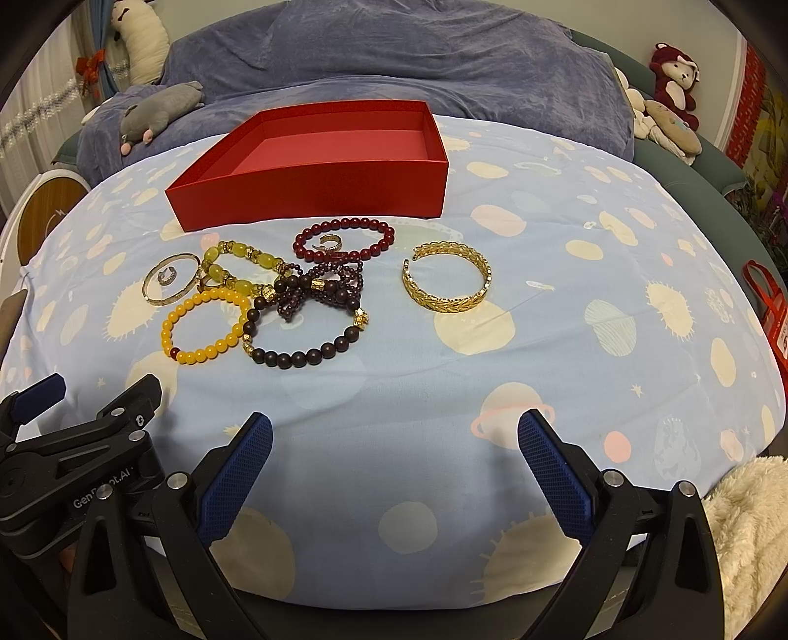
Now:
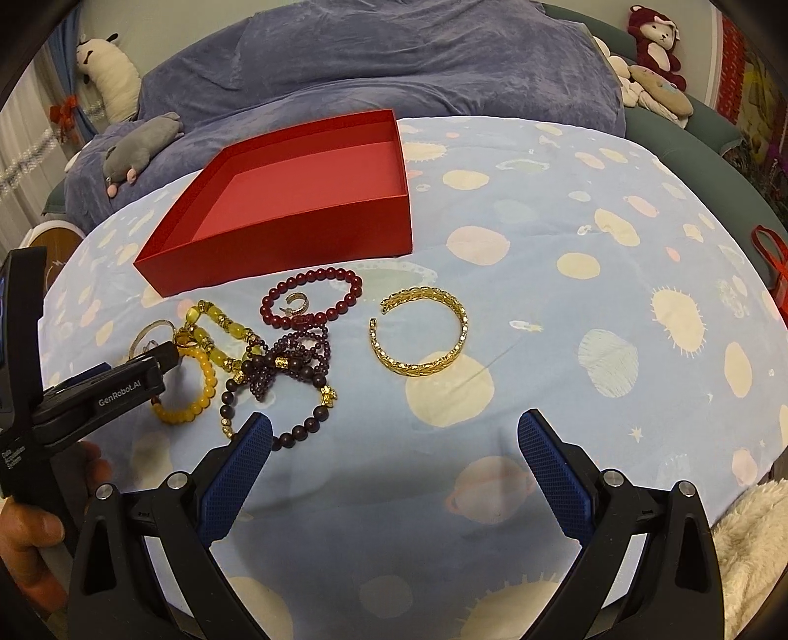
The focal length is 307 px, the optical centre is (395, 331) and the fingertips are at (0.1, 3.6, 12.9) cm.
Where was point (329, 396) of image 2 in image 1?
[361, 319]
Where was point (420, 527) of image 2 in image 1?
[447, 449]
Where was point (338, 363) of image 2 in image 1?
[369, 296]
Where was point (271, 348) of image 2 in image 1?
[306, 273]
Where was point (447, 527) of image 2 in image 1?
[473, 452]
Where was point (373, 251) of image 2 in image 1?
[405, 210]
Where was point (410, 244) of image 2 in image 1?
[441, 209]
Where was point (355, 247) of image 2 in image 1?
[388, 205]
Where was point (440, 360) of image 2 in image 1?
[467, 299]
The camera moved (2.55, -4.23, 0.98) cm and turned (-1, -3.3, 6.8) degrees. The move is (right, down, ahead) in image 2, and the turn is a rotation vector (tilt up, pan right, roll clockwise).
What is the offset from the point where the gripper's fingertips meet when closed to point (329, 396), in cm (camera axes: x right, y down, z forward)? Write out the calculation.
Same point in image 1: (361, 319)
Lens distortion: small
Corrected for the turn = (361, 319) rotated by (1, 3.3, -6.8) degrees = (377, 317)
Parallax in y = 317 - 396 = -79 px
Pixels from centre = 317 - 331 = -14 px
Depth = (focal length · move down - pixels from centre · move ahead) / parallax = (307 · (-4.23) - (-14) · 0.98) / (-79) = (-1298.61 - (-13.72)) / (-79) = -1284.89 / (-79) = 16.3 cm
Right of the camera ≈ -3.6 cm
Down from the camera ≈ 3.6 cm
Offset = (right, down, depth) - fingertips = (-3.6, 3.6, 16.3) - (0.1, 3.6, 12.9) = (-3.7, 0.0, 3.4) cm
Between the fingers? no
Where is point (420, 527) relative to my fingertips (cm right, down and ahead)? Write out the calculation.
Same point in image 1: (447, 449)
Lens distortion: too large to triangulate
Depth by eye ≈ 11.9 cm
Right of the camera ≈ 1.1 cm
Down from the camera ≈ 8.9 cm
Offset = (right, down, depth) - fingertips = (1.1, 8.9, 11.9) - (0.1, 3.6, 12.9) = (1.0, 5.3, -1.0) cm
Between the fingers? no
